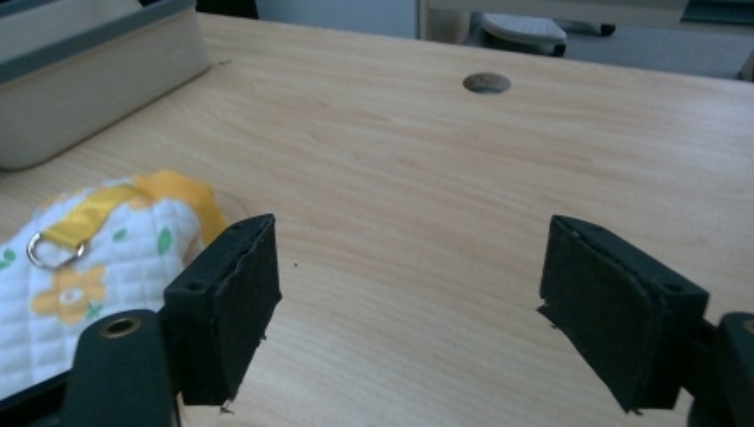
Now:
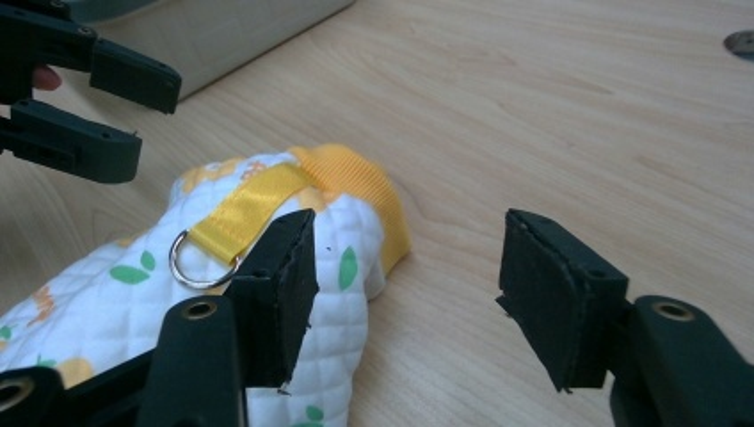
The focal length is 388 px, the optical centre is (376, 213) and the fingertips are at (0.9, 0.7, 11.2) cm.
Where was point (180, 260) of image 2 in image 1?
[36, 251]
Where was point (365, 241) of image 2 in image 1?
[179, 224]
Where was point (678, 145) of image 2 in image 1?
[425, 148]
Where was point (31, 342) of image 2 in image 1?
out of view
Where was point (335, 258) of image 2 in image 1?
[153, 235]
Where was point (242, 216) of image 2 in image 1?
[87, 218]
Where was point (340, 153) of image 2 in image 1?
[170, 175]
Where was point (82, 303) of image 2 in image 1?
out of view
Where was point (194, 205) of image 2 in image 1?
[48, 217]
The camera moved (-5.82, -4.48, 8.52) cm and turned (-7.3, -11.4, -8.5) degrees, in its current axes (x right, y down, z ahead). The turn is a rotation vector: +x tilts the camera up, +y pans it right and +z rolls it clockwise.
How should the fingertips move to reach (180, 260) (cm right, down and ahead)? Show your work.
In image 1: (36, 251)
Lens distortion: small
With the camera's turn undone = (36, 251) rotated by (7.3, 11.4, 8.5) degrees = (154, 161)
Disparity in y = 161 - 260 = -99 px
Pixels from centre = 161 - 213 = -52 px
Depth = (focal length * move down - pixels from centre * move ahead) / disparity = (388 * (-4.48) - (-52) * 8.52) / (-99) = (-1738.24 - (-443.04)) / (-99) = -1295.2 / (-99) = 13.1 cm
Right of the camera = (x - centre x) * depth / focal length = (180 - 376) * 13.1 / 388 = -6.6 cm
Down from the camera = (y - centre y) * depth / focal length = (260 - 213) * 13.1 / 388 = 1.6 cm
Offset = (right, down, depth) - fingertips = (-6.6, 1.6, 13.1) - (0.9, 0.7, 11.2) = (-7.5, 0.9, 1.9) cm
Between the fingers? no
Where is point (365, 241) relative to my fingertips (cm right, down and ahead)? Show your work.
In image 1: (179, 224)
Lens distortion: small
With the camera's turn undone = (179, 224) rotated by (7.3, 11.4, 8.5) degrees = (271, 154)
Disparity in x = 271 - 365 = -94 px
Pixels from centre = 271 - 376 = -105 px
Depth = (focal length * move right - pixels from centre * move ahead) / disparity = (388 * (-5.82) - (-105) * 8.52) / (-94) = (-2258.16 - (-894.6)) / (-94) = -1363.56 / (-94) = 14.5 cm
Right of the camera = (x - centre x) * depth / focal length = (365 - 376) * 14.5 / 388 = -0.4 cm
Down from the camera = (y - centre y) * depth / focal length = (241 - 213) * 14.5 / 388 = 1.0 cm
Offset = (right, down, depth) - fingertips = (-0.4, 1.0, 14.5) - (0.9, 0.7, 11.2) = (-1.3, 0.3, 3.3) cm
Between the fingers? no
